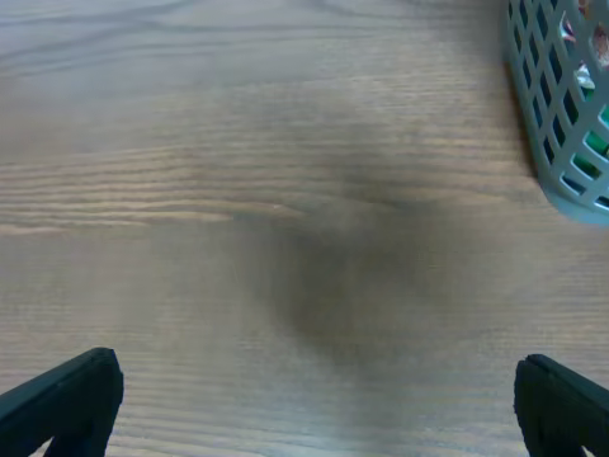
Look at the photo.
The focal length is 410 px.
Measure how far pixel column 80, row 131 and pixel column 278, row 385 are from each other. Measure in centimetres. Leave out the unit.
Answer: 31.7
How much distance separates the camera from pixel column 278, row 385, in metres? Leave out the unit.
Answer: 0.290
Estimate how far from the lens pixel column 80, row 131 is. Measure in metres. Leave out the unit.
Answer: 0.415
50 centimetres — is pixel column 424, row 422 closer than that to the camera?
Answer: yes
